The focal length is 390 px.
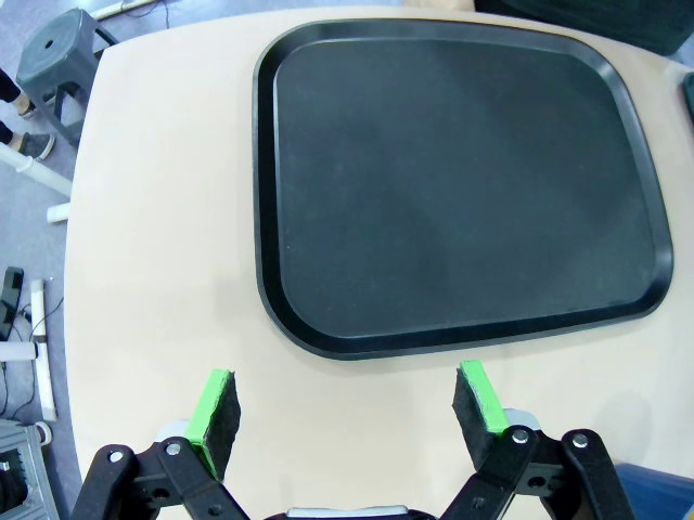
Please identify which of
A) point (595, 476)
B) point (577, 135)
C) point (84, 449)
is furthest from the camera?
point (577, 135)

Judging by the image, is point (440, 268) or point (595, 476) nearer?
point (595, 476)

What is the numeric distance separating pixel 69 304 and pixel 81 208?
0.079m

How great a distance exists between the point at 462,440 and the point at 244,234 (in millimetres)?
210

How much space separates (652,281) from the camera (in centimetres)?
26.4

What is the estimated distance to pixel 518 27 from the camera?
0.288m

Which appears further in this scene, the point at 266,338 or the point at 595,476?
the point at 266,338

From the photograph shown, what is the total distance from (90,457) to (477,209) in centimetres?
35.6

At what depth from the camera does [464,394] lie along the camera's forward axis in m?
0.122

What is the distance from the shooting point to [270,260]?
0.836 feet

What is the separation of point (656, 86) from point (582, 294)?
0.922ft

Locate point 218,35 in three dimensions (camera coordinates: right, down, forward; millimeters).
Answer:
(-113, -205, 294)

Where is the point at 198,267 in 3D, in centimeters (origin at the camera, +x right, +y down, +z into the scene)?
(-10.4, 0.1, 26.4)

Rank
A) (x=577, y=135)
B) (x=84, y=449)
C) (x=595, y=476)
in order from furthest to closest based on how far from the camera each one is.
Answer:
(x=577, y=135) > (x=84, y=449) > (x=595, y=476)

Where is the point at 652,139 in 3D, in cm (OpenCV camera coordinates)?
(30.5, -12.6, 29.1)

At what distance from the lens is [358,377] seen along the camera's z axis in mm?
254

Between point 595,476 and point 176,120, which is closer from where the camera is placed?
point 595,476

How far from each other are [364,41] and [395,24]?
0.031 meters

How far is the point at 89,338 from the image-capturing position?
0.254 metres

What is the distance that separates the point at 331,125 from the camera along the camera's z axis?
27.6cm

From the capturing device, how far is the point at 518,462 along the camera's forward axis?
0.082 meters

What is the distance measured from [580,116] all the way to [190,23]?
5.033ft

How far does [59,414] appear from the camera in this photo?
1007 mm
